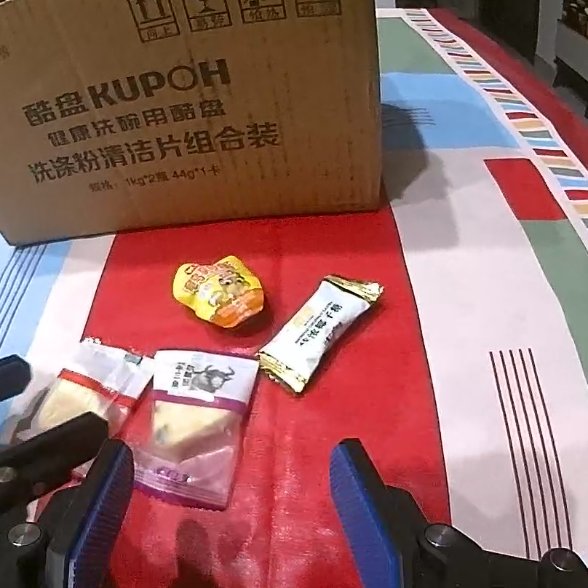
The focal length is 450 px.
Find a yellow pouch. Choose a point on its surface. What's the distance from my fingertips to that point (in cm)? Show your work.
Where the fingertips would meet: at (234, 450), depth ≈ 12.9 cm
Yellow pouch: at (220, 291), depth ≈ 18.6 cm
Forward = object depth - fingertip depth = 18.6 - 12.9 = 5.7 cm
Right of the fingertips ≈ -0.5 cm
Down from the fingertips ≈ -5.1 cm
Total distance = √(forward² + right² + down²) = √(5.7² + (-0.5)² + (-5.1)²) = 7.7 cm
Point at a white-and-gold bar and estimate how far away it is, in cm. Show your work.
Location: (319, 339)
Opposite edges: (299, 309), (337, 341)
Apparent span = √((337 - 299)² + (341 - 309)²) = 50 px
True span ≈ 2.0 cm
Distance from the camera = focal length · true span / apparent span = 450 · 2.0 / 50 = 18.0 cm
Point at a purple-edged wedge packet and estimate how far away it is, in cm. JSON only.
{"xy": [195, 428], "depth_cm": 15.8}
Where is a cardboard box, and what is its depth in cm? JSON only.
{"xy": [167, 116], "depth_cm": 18.5}
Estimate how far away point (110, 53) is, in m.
0.16
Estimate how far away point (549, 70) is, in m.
1.66
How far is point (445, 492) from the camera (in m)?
0.13
